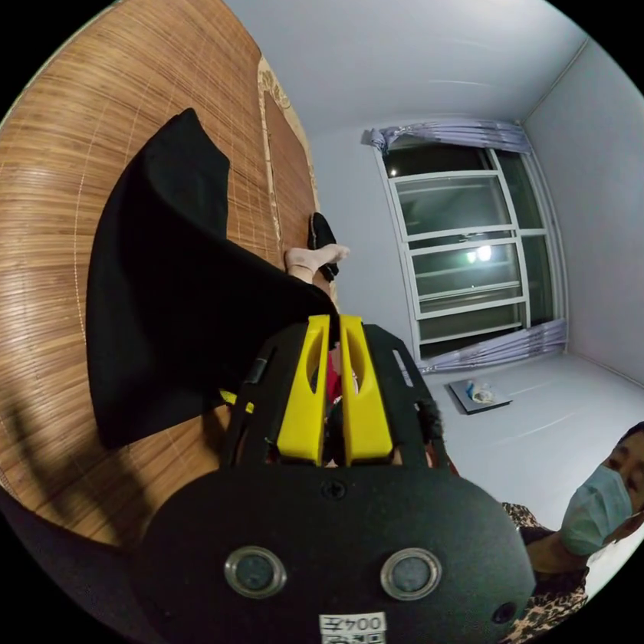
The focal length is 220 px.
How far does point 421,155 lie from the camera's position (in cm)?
245.2

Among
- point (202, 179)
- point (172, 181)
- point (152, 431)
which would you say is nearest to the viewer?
point (152, 431)

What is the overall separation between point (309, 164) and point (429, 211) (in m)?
1.88

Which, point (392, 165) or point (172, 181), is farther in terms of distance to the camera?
point (392, 165)

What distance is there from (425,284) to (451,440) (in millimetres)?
2042

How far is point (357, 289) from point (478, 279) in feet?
5.92

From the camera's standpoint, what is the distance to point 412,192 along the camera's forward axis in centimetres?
261.8

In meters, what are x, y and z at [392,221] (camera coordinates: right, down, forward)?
(0.950, -1.361, 2.654)

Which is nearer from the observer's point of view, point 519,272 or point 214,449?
point 214,449

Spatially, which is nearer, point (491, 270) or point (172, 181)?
point (172, 181)

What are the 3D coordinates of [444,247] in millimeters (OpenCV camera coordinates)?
(1703, -1052, 2625)

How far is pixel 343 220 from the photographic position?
9.133ft

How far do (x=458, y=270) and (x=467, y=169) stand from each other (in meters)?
1.64

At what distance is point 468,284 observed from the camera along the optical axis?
2650mm

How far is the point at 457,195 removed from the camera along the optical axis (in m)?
2.46

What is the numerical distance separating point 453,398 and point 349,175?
10.974ft

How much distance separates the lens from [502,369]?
7.961ft

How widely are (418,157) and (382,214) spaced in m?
1.18

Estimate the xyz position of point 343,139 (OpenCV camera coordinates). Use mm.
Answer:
(280, -2774, 2580)

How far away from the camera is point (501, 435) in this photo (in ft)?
4.75

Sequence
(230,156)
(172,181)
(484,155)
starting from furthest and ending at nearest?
1. (484,155)
2. (230,156)
3. (172,181)

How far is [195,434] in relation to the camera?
37.1 cm

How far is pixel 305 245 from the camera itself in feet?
4.37
